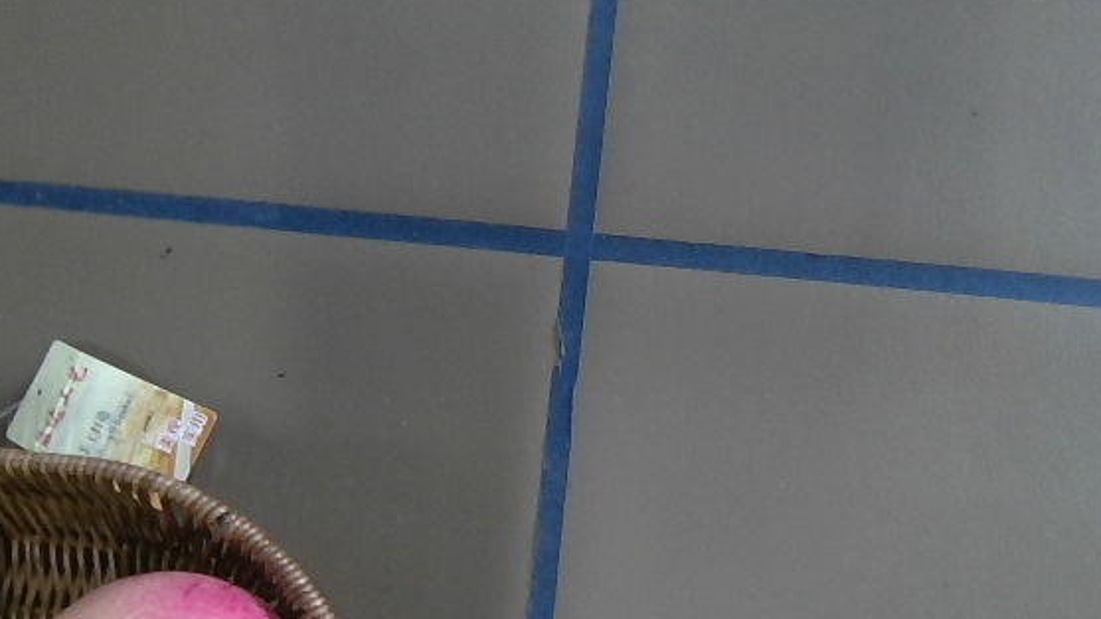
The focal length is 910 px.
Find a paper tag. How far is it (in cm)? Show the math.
Location: (113, 410)
Opposite edges: (28, 389), (195, 465)
Span in pixels = √((195 − 28)² + (465 − 389)²) = 183 px
Actual span ≈ 7.3 cm
Distance = focal length × actual span / span in pixels = 910 × 7.3 / 183 = 36.3 cm
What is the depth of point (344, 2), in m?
0.347
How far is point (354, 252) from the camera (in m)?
0.350
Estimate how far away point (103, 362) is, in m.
0.351
